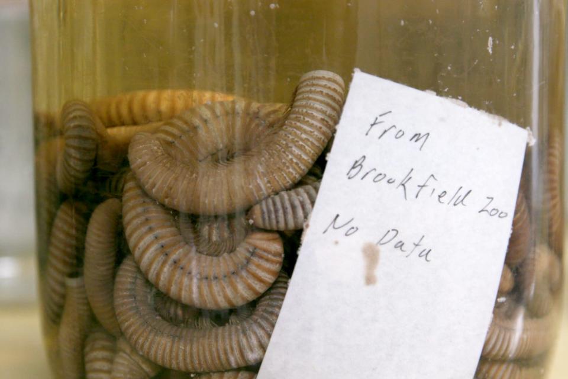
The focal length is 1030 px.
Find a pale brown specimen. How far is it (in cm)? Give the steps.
Pixel: (236, 149)
Opposite edges: (141, 185), (341, 108)
Size in pixels = √((341 - 141)² + (185 - 108)²) = 214 px
True size ≈ 6.5 cm
Depth = focal length · true size / size in pixels = 1030 · 6.5 / 214 = 31.3 cm
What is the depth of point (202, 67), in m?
0.324
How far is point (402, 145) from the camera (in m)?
0.316
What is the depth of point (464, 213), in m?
0.321
